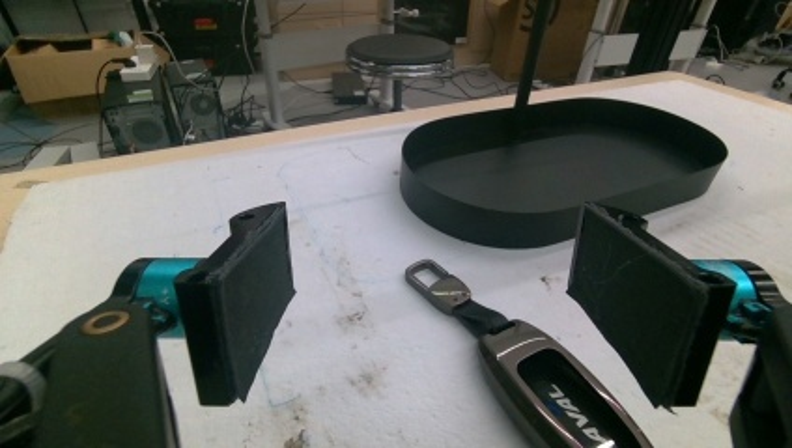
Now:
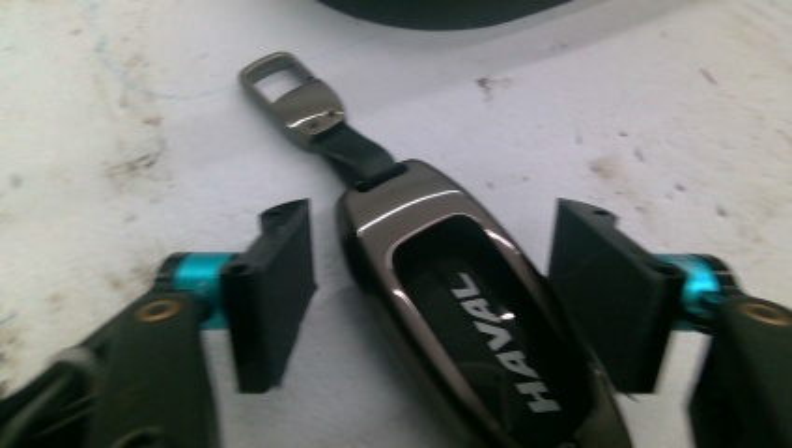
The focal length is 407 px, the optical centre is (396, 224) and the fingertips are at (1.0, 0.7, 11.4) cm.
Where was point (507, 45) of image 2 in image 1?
[554, 258]
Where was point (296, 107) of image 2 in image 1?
[443, 289]
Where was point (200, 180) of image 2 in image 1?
[389, 328]
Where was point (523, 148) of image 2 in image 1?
[575, 318]
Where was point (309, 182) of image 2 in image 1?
[451, 332]
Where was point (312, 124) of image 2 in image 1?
[454, 298]
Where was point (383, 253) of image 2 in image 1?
[512, 365]
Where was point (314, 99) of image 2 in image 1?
[453, 286]
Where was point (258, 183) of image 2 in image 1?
[422, 332]
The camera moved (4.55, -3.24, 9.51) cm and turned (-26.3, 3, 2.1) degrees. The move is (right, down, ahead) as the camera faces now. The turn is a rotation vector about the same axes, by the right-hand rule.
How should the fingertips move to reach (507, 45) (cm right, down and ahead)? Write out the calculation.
Match in image 1: (554, 258)
Lens distortion: small
Without the rotation = (554, 258) rotated by (26.3, -3, -2.1) degrees = (538, 59)
Disparity in x = 538 - 507 = 31 px
Pixels from centre = 538 - 396 = 142 px
Depth = (focal length * move right - pixels from centre * move ahead) / disparity = (407 * 4.55 - 142 * 9.51) / 31 = (1851.85 - 1350.42) / 31 = 501.43 / 31 = 16.2 cm
Right of the camera = (x - centre x) * depth / focal length = (507 - 396) * 16.2 / 407 = 4.4 cm
Down from the camera = (y - centre y) * depth / focal length = (45 - 224) * 16.2 / 407 = -7.1 cm
Offset = (right, down, depth) - fingertips = (4.4, -7.1, 16.2) - (1.0, 0.7, 11.4) = (3.4, -7.8, 4.8) cm
If I closed now, would that point be between the fingertips? no
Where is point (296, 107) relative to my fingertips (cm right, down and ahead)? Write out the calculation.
Match in image 1: (443, 289)
Lens distortion: small
Without the rotation = (443, 289) rotated by (26.3, -3, -2.1) degrees = (421, 96)
Disparity in x = 421 - 296 = 125 px
Pixels from centre = 421 - 396 = 25 px
Depth = (focal length * move right - pixels from centre * move ahead) / disparity = (407 * 4.55 - 25 * 9.51) / 125 = (1851.85 - 237.75) / 125 = 1614.1 / 125 = 12.9 cm
Right of the camera = (x - centre x) * depth / focal length = (296 - 396) * 12.9 / 407 = -3.2 cm
Down from the camera = (y - centre y) * depth / focal length = (107 - 224) * 12.9 / 407 = -3.7 cm
Offset = (right, down, depth) - fingertips = (-3.2, -3.7, 12.9) - (1.0, 0.7, 11.4) = (-4.2, -4.4, 1.5) cm
If I closed now, would that point be between the fingertips? no
